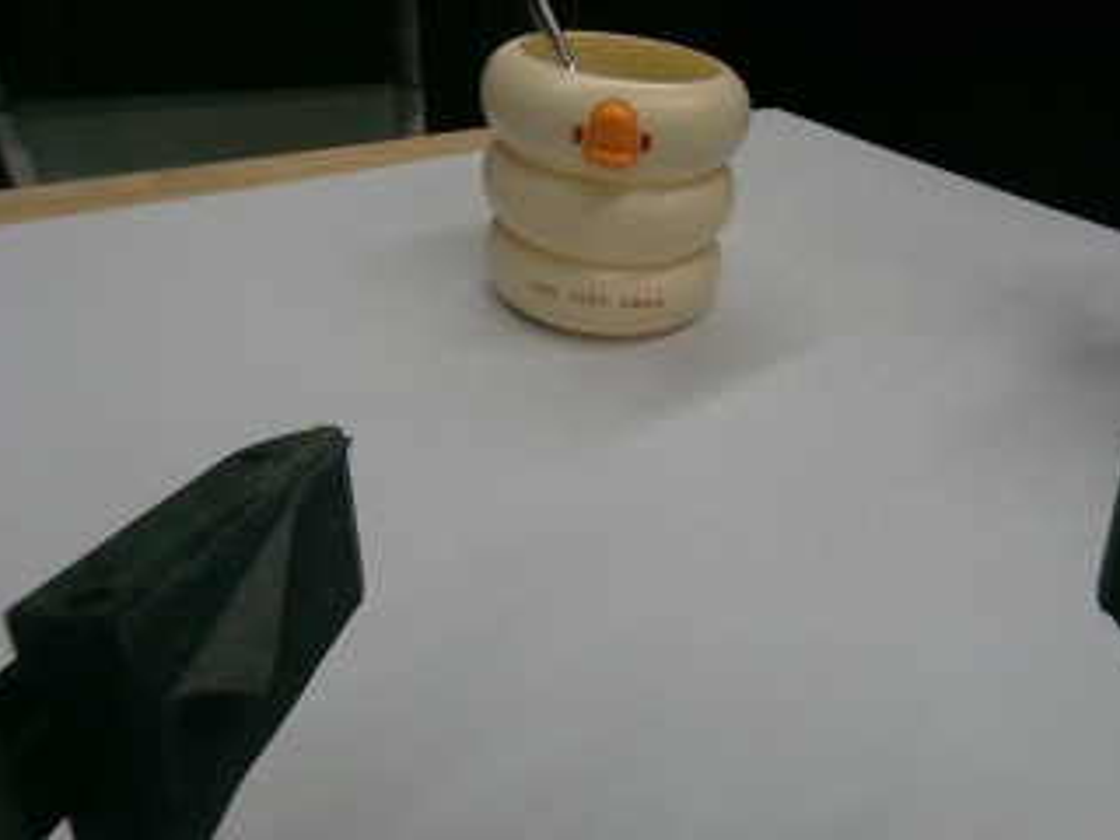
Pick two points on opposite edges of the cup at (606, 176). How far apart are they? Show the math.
Real size ≈ 9.8 cm
Opposite edges: (487, 152), (734, 202)
Apparent size = √((734 − 487)² + (202 − 152)²) = 252 px
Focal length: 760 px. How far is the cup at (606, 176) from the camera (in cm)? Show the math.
Depth = focal length × real size ÷ apparent size = 760 × 9.8 ÷ 252 = 29.6 cm
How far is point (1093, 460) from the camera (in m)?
0.290
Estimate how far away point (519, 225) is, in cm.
29.0
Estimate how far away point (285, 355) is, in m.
0.279
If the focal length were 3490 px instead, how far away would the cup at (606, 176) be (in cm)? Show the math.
Depth = focal length × real size ÷ apparent size = 3490 × 9.8 ÷ 252 = 135.7 cm
